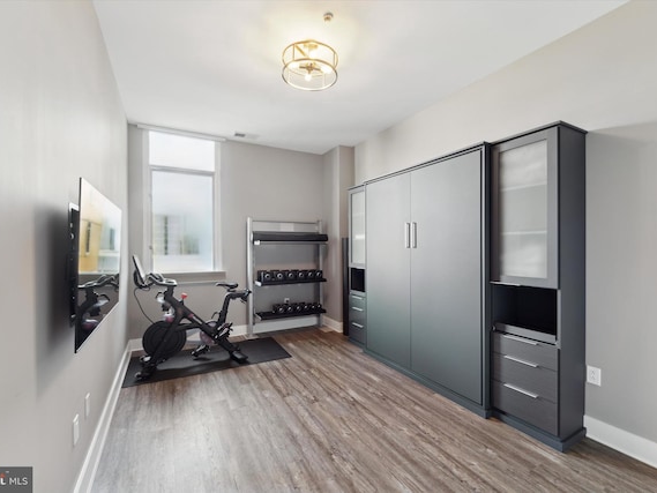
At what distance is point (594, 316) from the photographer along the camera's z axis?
225 cm

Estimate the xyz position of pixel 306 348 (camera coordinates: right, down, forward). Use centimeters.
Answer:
(-29, 133, 412)

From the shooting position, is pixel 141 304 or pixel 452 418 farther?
pixel 141 304

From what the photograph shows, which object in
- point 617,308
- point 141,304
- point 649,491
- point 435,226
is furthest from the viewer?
point 141,304

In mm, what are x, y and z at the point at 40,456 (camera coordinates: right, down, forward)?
(-1070, 781, 1148)

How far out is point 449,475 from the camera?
1855mm

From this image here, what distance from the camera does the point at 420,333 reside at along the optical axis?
9.97 ft

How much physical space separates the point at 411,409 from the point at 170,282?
8.88 ft

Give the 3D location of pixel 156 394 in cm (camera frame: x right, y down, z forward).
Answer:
(-156, 134, 282)

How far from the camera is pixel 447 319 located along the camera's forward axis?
9.10 ft

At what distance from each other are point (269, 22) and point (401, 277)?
8.14 ft

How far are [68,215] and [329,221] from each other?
402cm

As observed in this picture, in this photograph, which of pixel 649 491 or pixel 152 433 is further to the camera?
pixel 152 433

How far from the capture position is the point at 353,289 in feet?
14.2

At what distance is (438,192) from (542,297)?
1.18 meters

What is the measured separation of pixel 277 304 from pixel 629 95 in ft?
14.2

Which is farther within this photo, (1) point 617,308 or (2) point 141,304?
(2) point 141,304

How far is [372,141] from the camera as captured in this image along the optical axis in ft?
15.0

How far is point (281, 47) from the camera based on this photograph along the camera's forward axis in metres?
2.50

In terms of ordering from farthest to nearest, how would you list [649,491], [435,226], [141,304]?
[141,304], [435,226], [649,491]

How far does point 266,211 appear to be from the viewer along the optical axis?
4.92m

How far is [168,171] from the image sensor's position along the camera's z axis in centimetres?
430

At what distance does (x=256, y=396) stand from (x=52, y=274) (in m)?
2.00
